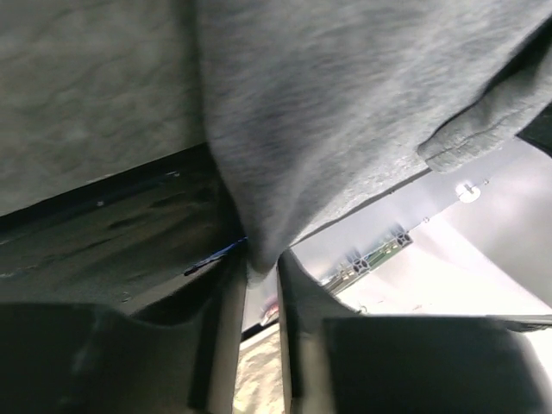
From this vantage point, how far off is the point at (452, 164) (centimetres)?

The point at (452, 164) sits about 16.3 cm away.

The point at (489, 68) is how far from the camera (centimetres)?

Looks like 11.4 cm.

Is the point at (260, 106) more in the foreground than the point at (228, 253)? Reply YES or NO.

YES

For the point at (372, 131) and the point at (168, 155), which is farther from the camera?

The point at (372, 131) lies farther out.

